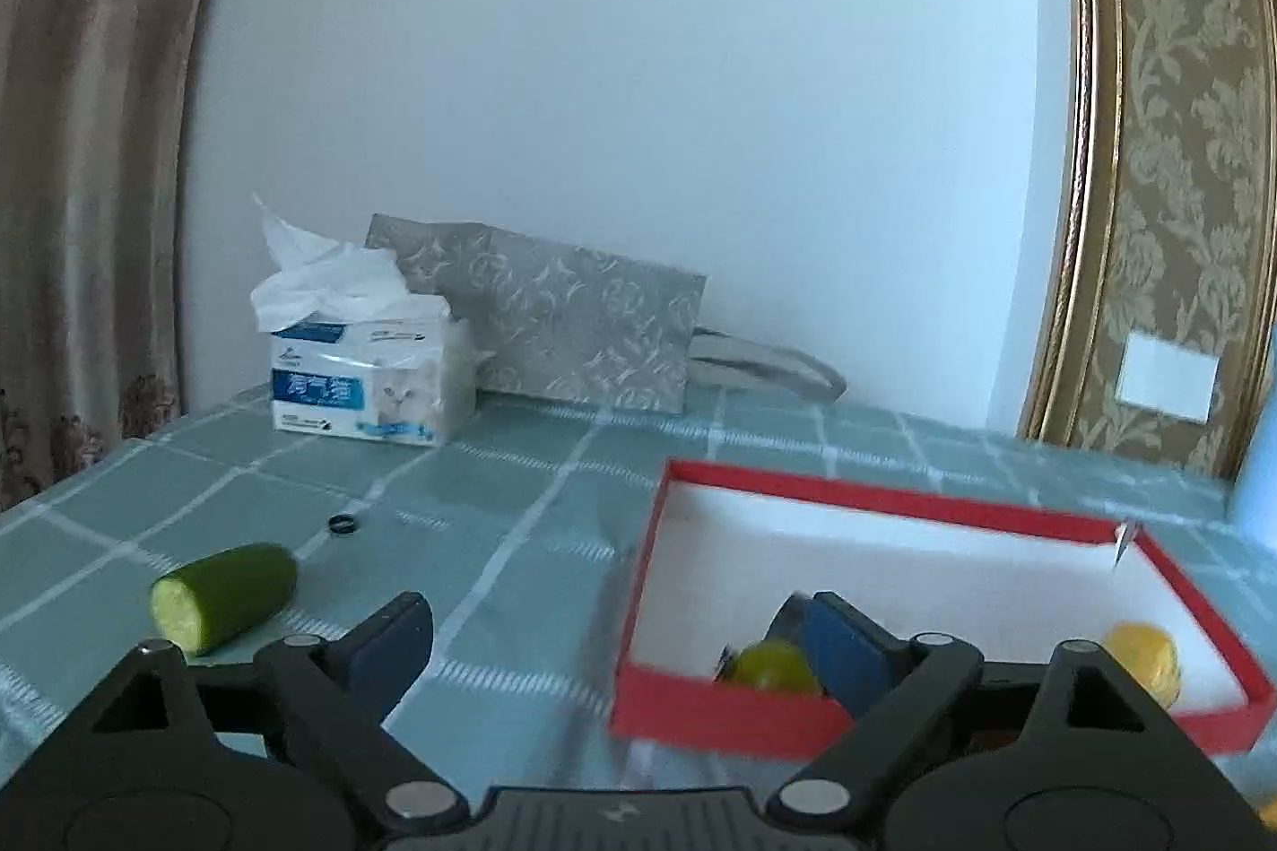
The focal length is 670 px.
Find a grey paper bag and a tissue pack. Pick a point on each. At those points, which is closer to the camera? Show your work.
Grey paper bag: at (555, 320), depth: about 54.4 cm
Tissue pack: at (367, 383), depth: about 42.5 cm
Depths: 42.5 < 54.4
Answer: tissue pack
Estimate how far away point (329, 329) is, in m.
0.43
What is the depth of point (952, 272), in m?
0.77
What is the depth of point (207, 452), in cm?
38.8
